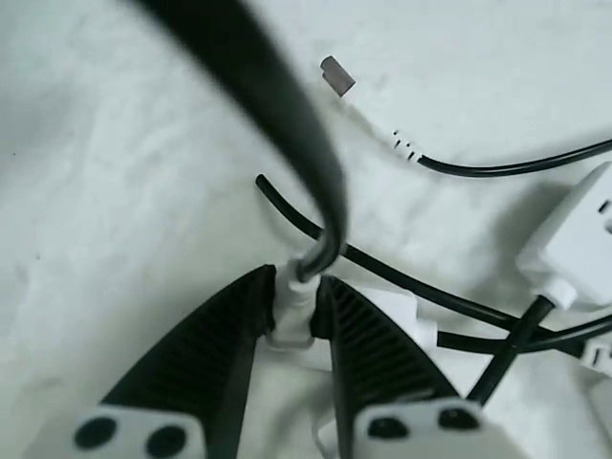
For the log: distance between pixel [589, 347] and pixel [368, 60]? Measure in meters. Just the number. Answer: 0.139
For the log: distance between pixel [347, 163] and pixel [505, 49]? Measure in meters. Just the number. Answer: 0.088
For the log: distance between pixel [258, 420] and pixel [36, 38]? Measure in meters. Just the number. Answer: 0.203
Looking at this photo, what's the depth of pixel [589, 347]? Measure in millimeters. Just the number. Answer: 134
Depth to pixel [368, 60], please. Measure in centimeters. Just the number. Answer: 19.4
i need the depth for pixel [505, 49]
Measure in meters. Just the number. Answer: 0.190
